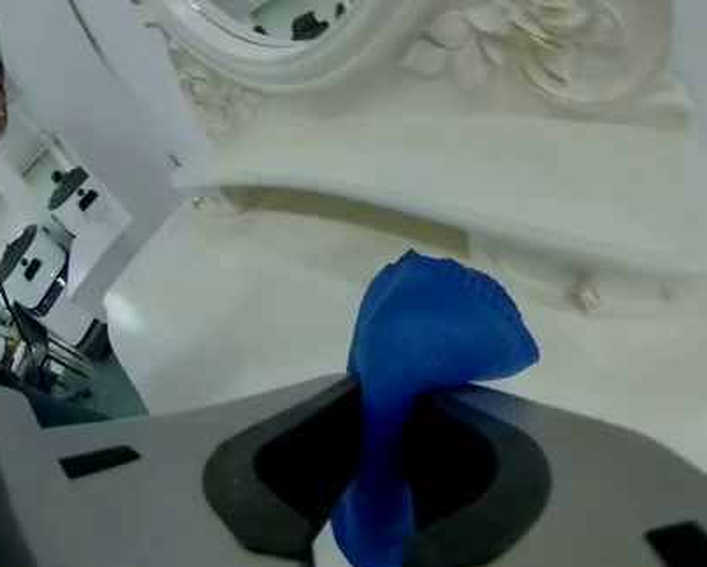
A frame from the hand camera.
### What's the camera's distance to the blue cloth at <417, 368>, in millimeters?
94

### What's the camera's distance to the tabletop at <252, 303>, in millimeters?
313

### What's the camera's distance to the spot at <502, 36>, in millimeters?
130

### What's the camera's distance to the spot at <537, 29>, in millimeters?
109

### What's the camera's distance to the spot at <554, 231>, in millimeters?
115

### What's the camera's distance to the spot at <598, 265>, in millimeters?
124

